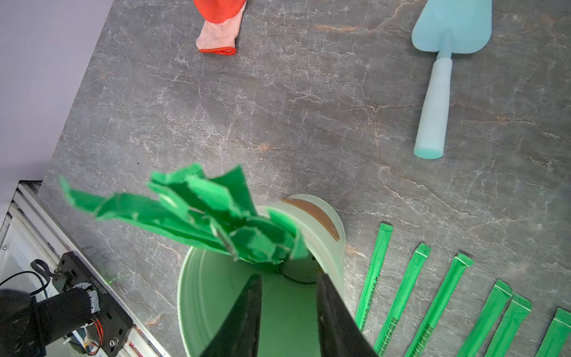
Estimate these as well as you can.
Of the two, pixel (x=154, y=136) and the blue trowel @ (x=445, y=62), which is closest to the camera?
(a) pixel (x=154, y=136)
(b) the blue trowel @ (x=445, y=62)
(b)
